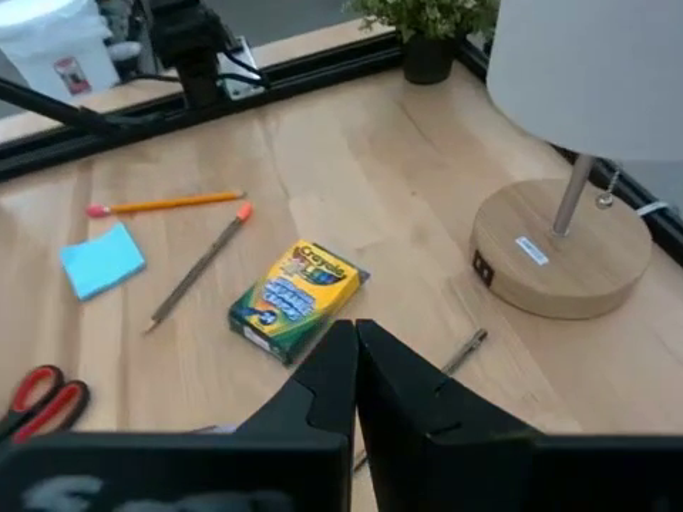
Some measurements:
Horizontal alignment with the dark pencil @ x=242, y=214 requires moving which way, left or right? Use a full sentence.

Relative to the gripper, the dark pencil @ x=242, y=214 is on the left.

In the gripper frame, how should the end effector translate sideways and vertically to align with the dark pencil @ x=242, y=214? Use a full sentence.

The alignment correction needed for the dark pencil @ x=242, y=214 in the gripper's frame is 82 millimetres left and 78 millimetres down.

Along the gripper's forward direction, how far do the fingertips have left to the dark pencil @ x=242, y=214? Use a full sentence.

Moving straight along its axis, the tool tip reaches the level of the dark pencil @ x=242, y=214 after 398 millimetres.

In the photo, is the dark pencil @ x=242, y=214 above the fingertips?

Yes.

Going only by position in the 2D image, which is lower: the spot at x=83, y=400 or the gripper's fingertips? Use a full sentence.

In the 2D image, the spot at x=83, y=400 appears lower than the gripper's fingertips.

